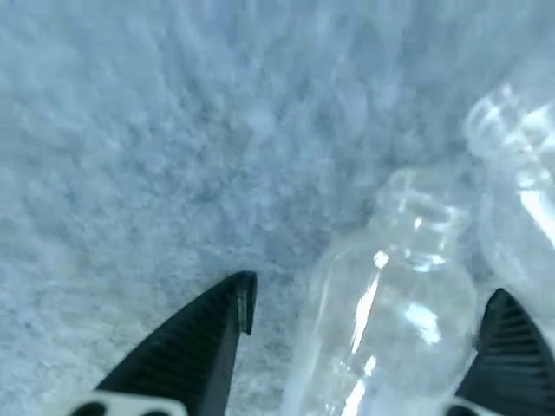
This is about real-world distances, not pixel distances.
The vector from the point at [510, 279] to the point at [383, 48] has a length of 77 millimetres.
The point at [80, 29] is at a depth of 88 millimetres.
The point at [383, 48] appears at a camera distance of 87 millimetres.
